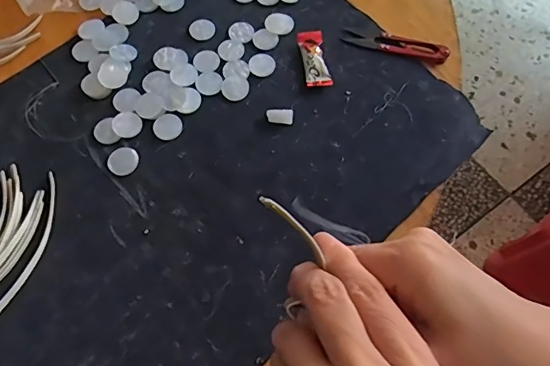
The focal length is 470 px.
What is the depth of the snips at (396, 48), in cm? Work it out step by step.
Opposite edges: (343, 34), (448, 57)
True size ~ 10.8 cm
Size in pixels = sqrt((448 - 343)**2 + (57 - 34)**2) = 107 px
Depth = focal length * true size / size in pixels = 470 * 10.8 / 107 = 47.4 cm
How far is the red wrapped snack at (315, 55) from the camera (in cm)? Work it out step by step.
Opposite edges: (308, 31), (320, 87)
True size ~ 5.6 cm
Size in pixels = sqrt((320 - 308)**2 + (87 - 31)**2) = 57 px
Depth = focal length * true size / size in pixels = 470 * 5.6 / 57 = 46.2 cm
